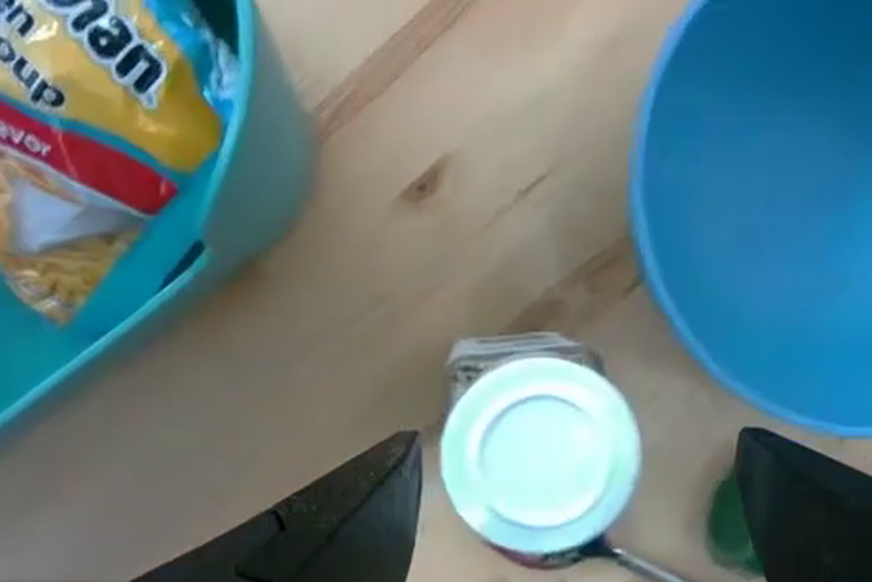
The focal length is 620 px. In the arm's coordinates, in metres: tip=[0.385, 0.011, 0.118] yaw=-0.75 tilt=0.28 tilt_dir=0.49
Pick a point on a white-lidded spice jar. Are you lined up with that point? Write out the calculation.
White-lidded spice jar: pixel (537, 452)
Where the gripper would land: (562, 423)
Offset right in the image ~ -0.005 m
Offset up in the image ~ -0.006 m
Image right, in the arm's axes = (cos(yaw), sin(yaw)) = (cos(-0.75), sin(-0.75)) = (0.732, -0.682)
Image up, in the arm's axes = (-sin(yaw), cos(yaw)) = (0.682, 0.732)
Move = offset right * image right + offset up * image up = -0.005 * (0.732, -0.682) + (-0.006) * (0.682, 0.732) = (-0.008, -0.001) m
New position = tip + move = (0.385, 0.011) + (-0.008, -0.001) = (0.377, 0.010) m
Distance to move = sqrt((-0.008)**2 + (-0.001)**2) = 0.008 m
Lined up (within 0.02 m)? 0.008 < 0.02, so yes
